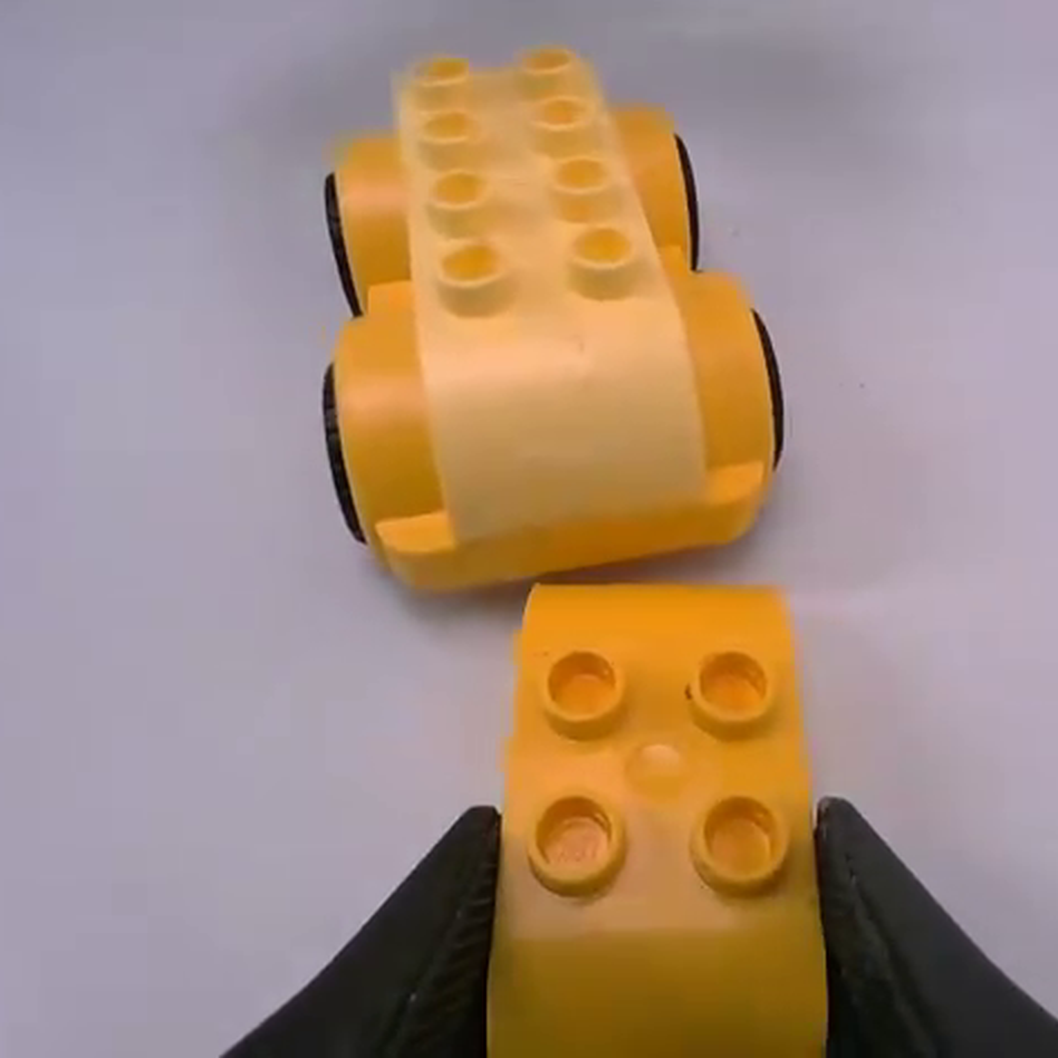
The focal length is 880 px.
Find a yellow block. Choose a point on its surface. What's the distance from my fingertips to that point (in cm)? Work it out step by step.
Where the fingertips would meet: pixel (656, 853), depth ≈ 9.5 cm
Yellow block: pixel (659, 914), depth ≈ 8.2 cm
Ahead = object depth - fingertip depth = 8.2 - 9.5 = -1.3 cm
Right of the fingertips ≈ 0.0 cm
Down from the fingertips ≈ 0.1 cm
Distance = √(ahead² + right² + down²) = √((-1.3)² + 0.0² + 0.1²) = 1.3 cm
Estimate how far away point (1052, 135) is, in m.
0.20
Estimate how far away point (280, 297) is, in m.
0.17
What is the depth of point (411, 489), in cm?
11.0
